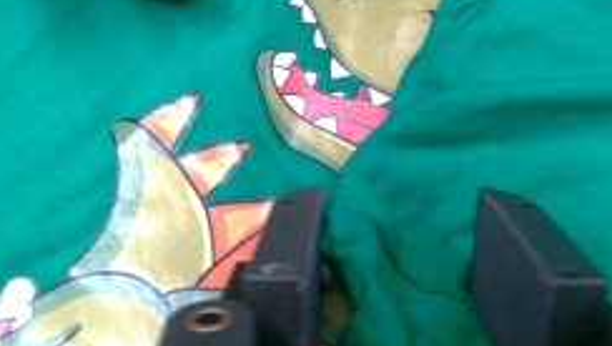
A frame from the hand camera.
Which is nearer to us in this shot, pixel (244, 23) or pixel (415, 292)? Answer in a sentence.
Between pixel (244, 23) and pixel (415, 292), the lens is nearest to pixel (415, 292).

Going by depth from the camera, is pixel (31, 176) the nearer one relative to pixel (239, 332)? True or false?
false

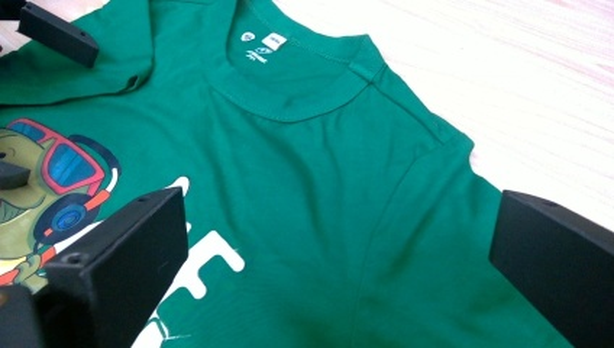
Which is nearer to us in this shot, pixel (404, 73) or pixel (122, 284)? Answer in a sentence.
Between pixel (404, 73) and pixel (122, 284), the lens is nearest to pixel (122, 284).

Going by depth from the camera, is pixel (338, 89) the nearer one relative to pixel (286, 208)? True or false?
false

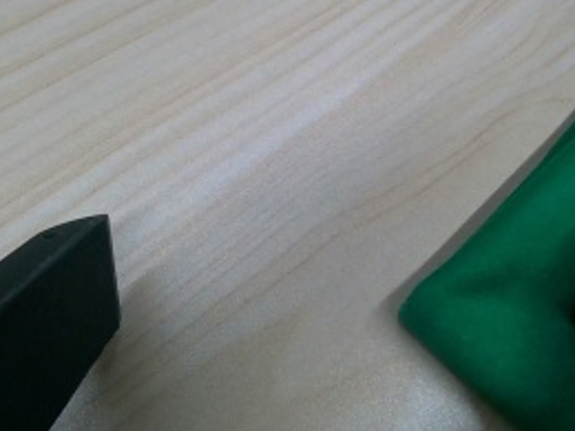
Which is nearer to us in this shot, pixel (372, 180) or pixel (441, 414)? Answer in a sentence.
Between pixel (372, 180) and pixel (441, 414), the lens is nearest to pixel (441, 414).

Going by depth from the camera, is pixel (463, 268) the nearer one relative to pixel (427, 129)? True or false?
true

